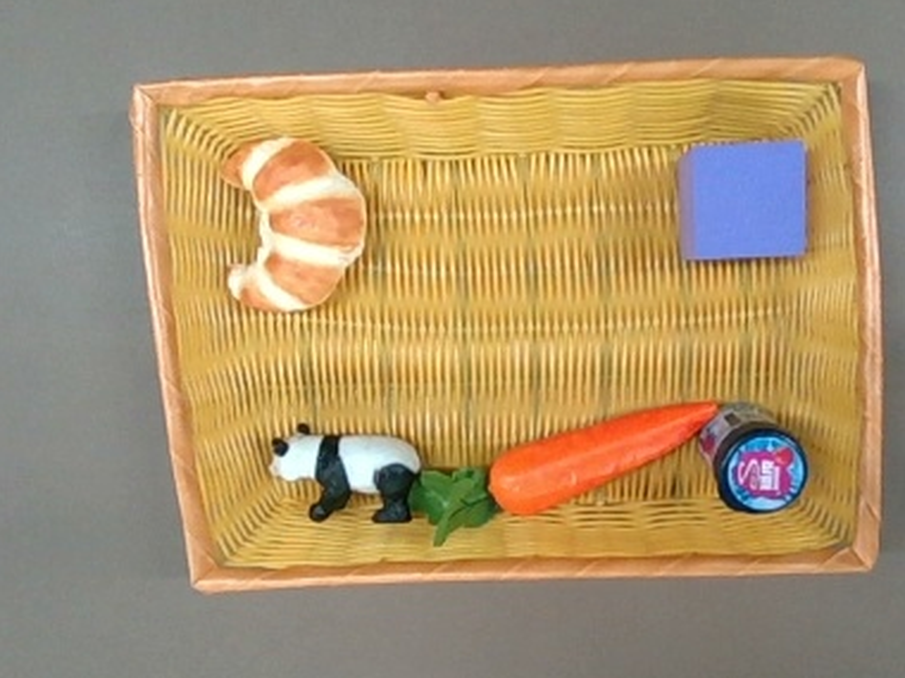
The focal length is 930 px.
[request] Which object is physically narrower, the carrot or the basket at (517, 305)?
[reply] the carrot
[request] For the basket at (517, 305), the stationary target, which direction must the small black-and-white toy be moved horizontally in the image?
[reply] right
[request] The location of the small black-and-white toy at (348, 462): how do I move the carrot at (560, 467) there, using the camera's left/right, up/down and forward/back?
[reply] left: 0.127 m; up: 0.003 m; forward: 0.002 m
